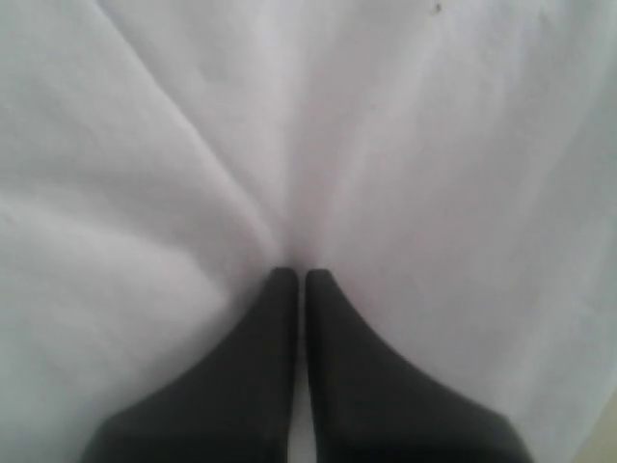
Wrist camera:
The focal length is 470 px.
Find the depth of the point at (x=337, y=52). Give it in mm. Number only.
128
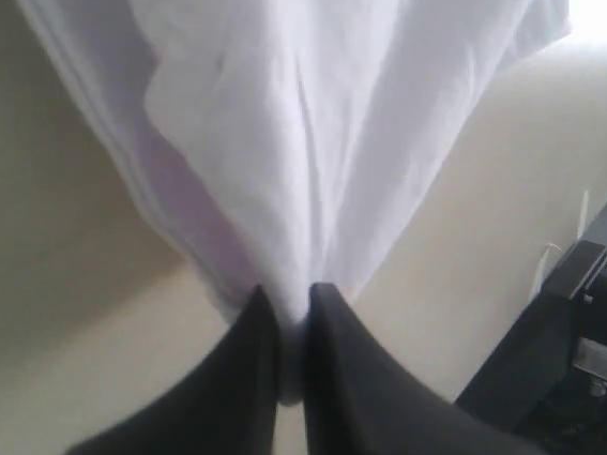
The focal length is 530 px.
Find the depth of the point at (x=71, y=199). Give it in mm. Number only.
122
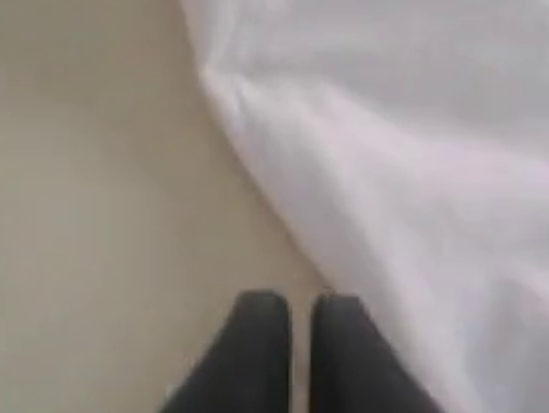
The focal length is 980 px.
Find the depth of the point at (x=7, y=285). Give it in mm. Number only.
246
